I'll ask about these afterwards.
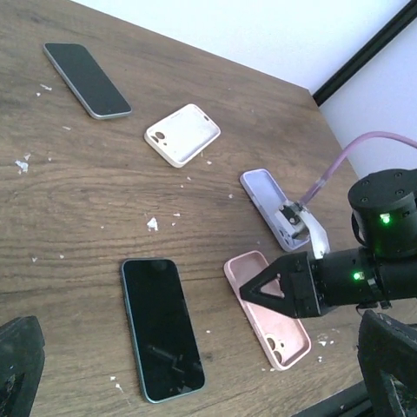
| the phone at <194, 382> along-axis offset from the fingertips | 17.1cm |
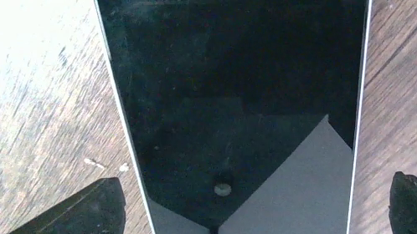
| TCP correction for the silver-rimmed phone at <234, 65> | 0.6cm left and 3.6cm up |
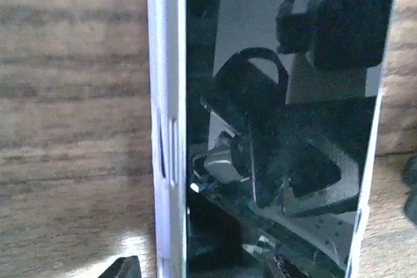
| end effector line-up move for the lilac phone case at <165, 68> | 0.9cm left and 5.3cm up |
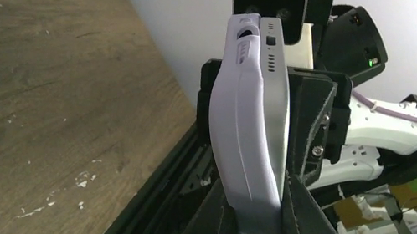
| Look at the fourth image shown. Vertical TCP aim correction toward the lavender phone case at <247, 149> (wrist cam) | up |
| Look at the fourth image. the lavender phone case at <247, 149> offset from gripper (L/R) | 0.2cm left |
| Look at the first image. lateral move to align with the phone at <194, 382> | 0.4cm left |
